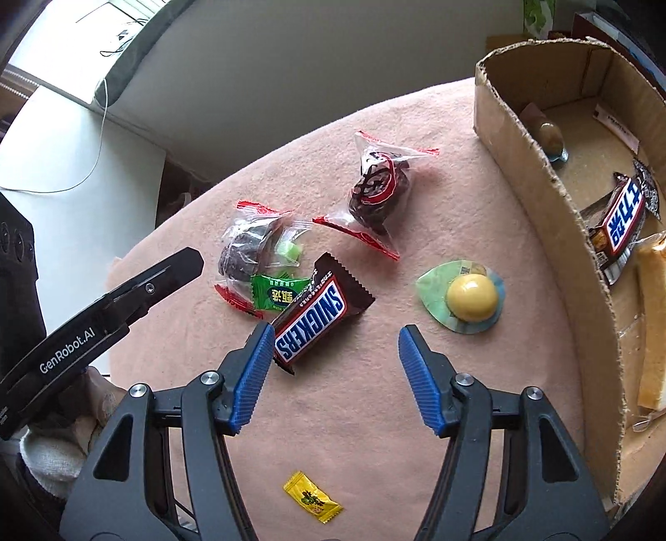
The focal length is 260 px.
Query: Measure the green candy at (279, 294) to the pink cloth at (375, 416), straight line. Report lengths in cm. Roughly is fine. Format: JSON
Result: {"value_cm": 10}
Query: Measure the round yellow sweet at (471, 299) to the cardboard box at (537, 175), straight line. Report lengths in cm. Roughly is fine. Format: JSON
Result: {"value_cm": 7}
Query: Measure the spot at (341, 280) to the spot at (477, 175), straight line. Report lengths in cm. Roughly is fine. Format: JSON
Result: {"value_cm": 11}
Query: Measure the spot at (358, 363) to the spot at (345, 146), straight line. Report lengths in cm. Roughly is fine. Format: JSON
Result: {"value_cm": 16}
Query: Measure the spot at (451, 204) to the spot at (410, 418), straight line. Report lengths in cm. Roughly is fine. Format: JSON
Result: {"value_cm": 13}
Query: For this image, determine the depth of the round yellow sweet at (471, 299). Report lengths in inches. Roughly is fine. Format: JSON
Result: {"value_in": 5}
